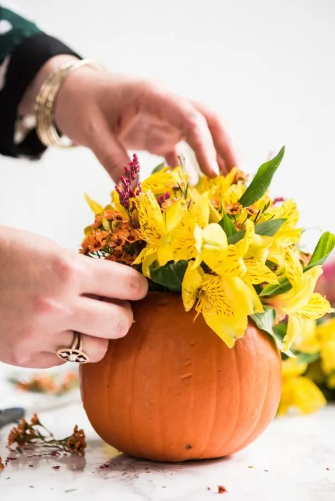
The ornate ring closer than 160 centimeters to the lens? Reply YES or NO.
YES.
Less than 40 centimeters between the lens and the pumpkin seen at (181,386)? Reply YES or NO.
NO.
Is the point at (260,357) nearer to the camera than the point at (86,123), or the other way round?
The point at (260,357).
camera to the point at (122,399) distance pls
Round it.
Around 70 centimeters.
how far away is the point at (106,360) from the camera in this shot
Round it.
Around 71 centimeters.
Judging from the image, how far is the ornate ring seen at (73,351) from the pumpkin seen at (181,386)? Round it.
Around 9 centimeters.
